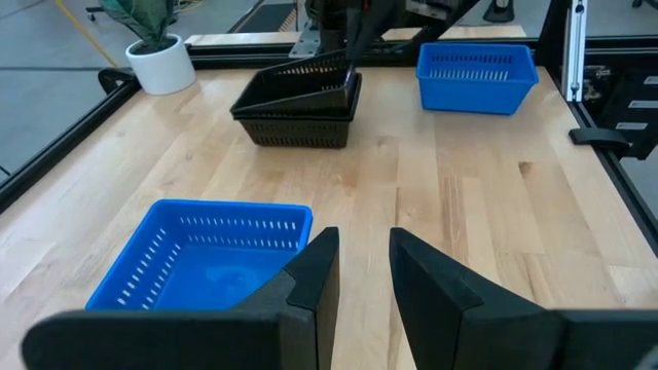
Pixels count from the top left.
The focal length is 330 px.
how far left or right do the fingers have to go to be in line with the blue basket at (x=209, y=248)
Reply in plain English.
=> Should be 13.7 centimeters to the left.
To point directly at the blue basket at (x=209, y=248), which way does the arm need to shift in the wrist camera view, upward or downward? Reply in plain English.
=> Down.
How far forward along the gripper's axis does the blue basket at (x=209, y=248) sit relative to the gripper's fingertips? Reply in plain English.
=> 20.4 centimeters forward.
